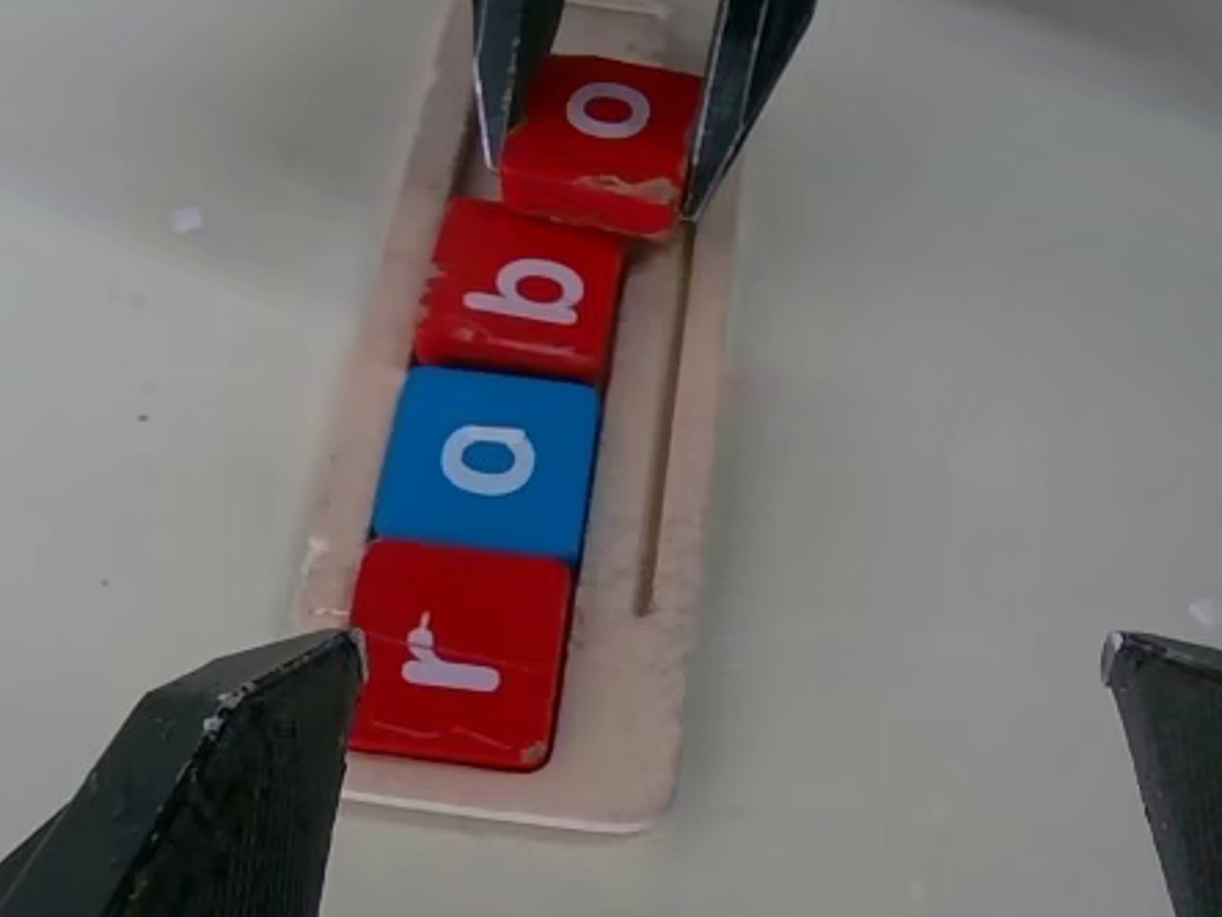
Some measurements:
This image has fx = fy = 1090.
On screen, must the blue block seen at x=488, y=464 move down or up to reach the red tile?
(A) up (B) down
A
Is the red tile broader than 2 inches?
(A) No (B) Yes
A
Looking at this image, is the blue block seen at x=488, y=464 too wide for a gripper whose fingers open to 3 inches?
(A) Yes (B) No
B
